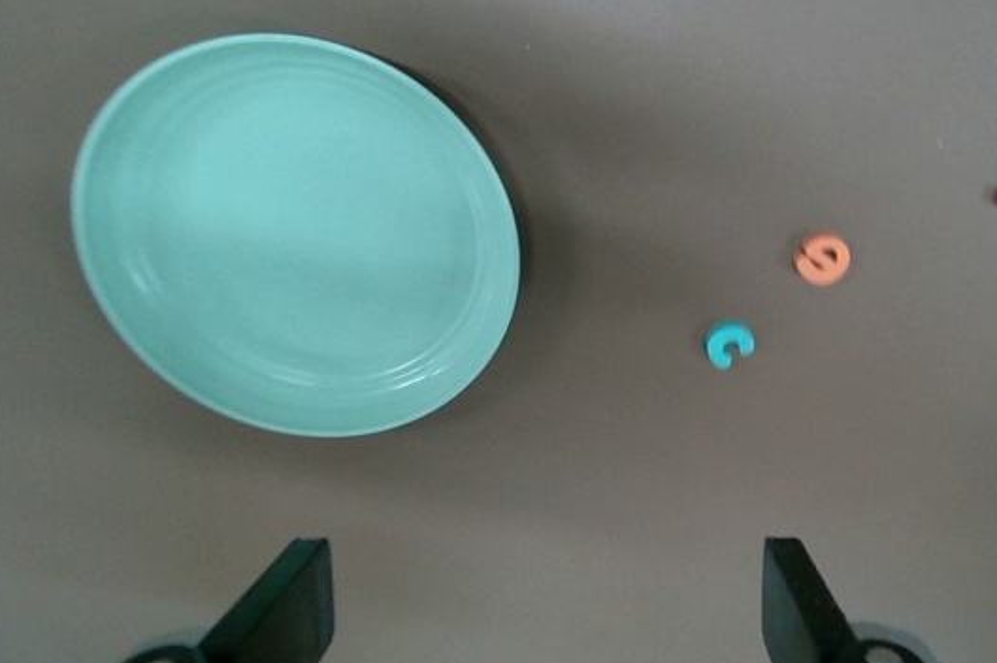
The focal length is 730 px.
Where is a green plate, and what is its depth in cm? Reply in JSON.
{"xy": [298, 236], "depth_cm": 34.9}
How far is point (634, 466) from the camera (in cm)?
41.9
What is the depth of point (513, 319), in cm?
37.8
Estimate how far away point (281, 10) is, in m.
0.31
